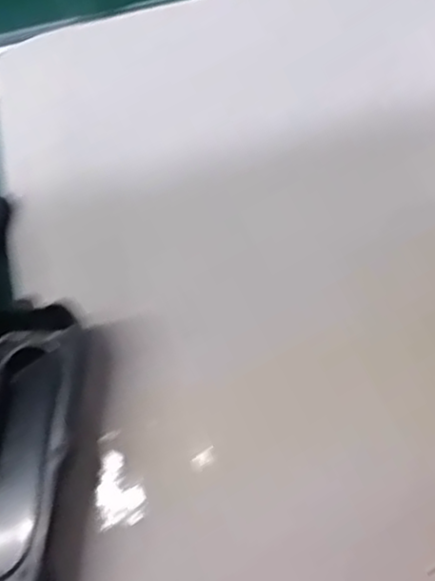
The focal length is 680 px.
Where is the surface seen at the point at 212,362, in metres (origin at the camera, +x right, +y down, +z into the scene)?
(-0.001, 0.030, 0.321)

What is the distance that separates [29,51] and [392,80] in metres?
0.20

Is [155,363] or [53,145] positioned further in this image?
[53,145]

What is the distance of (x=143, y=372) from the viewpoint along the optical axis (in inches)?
12.47

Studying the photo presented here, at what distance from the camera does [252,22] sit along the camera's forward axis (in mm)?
368

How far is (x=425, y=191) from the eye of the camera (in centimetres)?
32.5

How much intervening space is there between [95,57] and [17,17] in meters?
0.51

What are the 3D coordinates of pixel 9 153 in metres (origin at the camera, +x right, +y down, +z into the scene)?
(-0.105, -0.072, 0.355)

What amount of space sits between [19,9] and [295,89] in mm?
569

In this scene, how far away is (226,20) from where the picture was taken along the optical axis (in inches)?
14.54

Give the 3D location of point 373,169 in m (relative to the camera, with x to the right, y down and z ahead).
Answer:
(0.082, -0.064, 0.342)

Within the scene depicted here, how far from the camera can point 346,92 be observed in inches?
13.98

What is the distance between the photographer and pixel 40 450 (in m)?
0.30

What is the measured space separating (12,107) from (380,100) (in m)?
0.20

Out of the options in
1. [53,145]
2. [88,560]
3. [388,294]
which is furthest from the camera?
[53,145]

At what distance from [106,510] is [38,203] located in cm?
14.6

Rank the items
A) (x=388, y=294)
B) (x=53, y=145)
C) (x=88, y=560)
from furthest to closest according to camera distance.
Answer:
(x=53, y=145), (x=388, y=294), (x=88, y=560)

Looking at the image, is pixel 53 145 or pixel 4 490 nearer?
pixel 4 490

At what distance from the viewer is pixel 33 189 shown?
1.138ft

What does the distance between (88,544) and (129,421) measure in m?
0.05

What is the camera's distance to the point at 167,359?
321 mm

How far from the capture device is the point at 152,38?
0.37 metres

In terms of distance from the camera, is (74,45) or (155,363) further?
(74,45)
